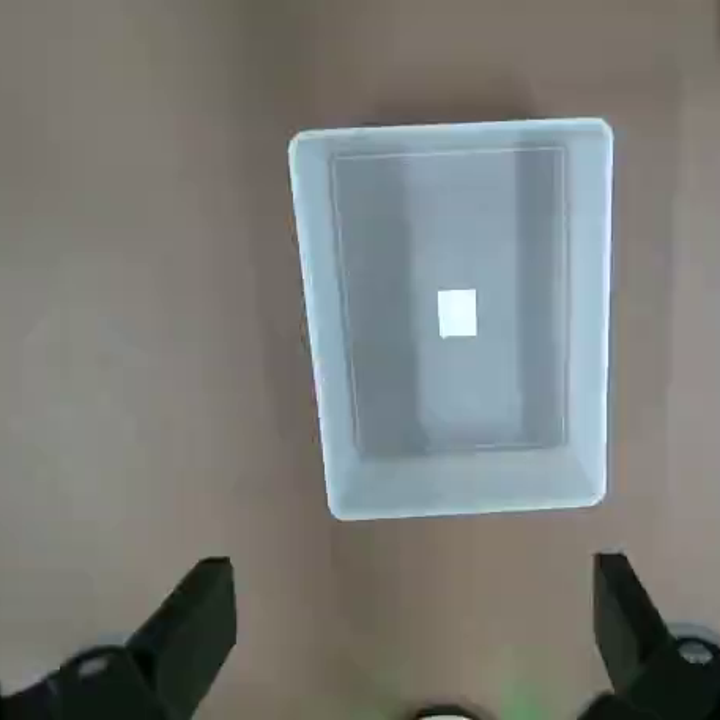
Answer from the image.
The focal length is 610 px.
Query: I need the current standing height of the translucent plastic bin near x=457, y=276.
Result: approx. 3.6 inches
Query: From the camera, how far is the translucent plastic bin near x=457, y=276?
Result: approx. 22.6 inches
